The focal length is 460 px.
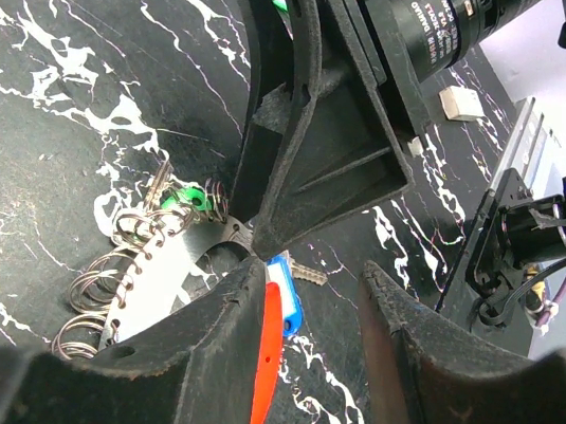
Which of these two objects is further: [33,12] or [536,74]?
[536,74]

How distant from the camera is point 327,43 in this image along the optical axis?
18.0cm

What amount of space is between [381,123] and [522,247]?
0.321 meters

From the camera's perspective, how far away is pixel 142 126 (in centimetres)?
24.1

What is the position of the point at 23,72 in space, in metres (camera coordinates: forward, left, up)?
(0.211, 0.115, 0.062)

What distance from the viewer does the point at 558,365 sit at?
32 mm

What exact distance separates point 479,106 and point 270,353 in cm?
38.4

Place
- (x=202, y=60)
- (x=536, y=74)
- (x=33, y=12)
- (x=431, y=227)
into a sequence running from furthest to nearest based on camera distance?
(x=536, y=74) > (x=431, y=227) > (x=202, y=60) > (x=33, y=12)

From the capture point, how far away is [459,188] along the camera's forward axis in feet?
1.432

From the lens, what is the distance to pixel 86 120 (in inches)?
8.78

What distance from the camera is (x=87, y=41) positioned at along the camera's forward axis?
23.5cm

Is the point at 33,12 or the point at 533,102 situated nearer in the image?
the point at 33,12

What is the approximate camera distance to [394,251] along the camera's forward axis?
34.3 centimetres

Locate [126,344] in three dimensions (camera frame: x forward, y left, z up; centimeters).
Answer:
(8.0, 2.7, -2.3)

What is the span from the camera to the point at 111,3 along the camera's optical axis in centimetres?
25.0

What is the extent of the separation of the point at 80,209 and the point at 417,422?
0.609 ft

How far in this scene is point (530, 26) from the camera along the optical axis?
1.925 feet

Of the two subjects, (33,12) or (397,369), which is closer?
(397,369)

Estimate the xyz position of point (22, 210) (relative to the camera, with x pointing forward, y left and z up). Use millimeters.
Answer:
(195, 107, 0)

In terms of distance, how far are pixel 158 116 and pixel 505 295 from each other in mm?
345

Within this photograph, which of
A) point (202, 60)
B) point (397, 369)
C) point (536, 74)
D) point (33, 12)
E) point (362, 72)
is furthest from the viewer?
point (536, 74)

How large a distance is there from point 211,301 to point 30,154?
0.470 feet
